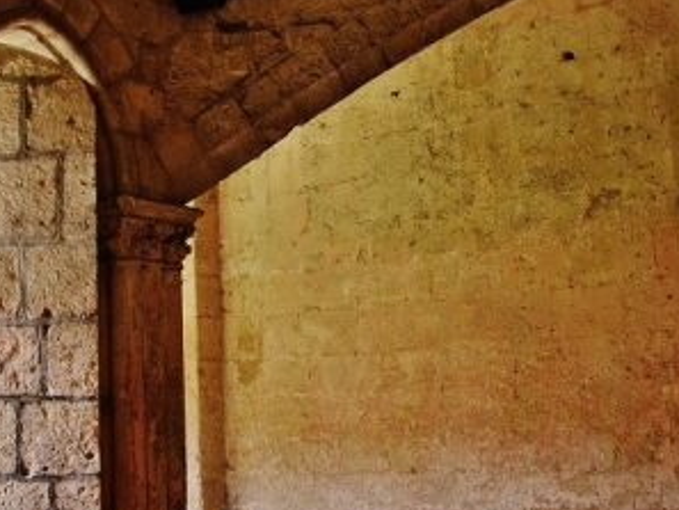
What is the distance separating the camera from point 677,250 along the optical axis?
21.4ft

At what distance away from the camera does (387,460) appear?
7.26 m

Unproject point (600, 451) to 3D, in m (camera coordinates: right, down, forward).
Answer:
(1.22, 0.93, 6.64)

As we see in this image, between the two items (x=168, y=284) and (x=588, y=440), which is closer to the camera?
(x=168, y=284)

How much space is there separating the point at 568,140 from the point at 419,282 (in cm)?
106

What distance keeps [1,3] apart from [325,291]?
366cm

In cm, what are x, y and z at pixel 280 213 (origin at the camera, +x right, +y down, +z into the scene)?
(-34, -24, 783)

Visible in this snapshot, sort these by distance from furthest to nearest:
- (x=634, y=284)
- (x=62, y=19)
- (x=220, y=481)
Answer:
(x=220, y=481), (x=634, y=284), (x=62, y=19)

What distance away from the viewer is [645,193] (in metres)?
6.64

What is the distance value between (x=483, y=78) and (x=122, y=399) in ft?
11.0

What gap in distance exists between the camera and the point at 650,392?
6534mm

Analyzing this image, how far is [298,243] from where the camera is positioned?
25.4 ft

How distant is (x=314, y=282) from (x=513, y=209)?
4.09 feet

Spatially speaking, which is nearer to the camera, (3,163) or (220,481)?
(3,163)

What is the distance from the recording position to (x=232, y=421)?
310 inches

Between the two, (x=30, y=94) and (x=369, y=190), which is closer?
(x=30, y=94)

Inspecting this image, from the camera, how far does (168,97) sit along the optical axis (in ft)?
15.6

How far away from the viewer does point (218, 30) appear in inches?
190

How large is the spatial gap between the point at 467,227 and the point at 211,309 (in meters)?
1.68

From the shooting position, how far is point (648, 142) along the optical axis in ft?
21.8

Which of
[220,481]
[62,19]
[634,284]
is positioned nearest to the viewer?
[62,19]

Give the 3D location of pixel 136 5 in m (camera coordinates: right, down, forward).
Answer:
(-0.71, -0.87, 4.74)

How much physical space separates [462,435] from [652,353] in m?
1.06
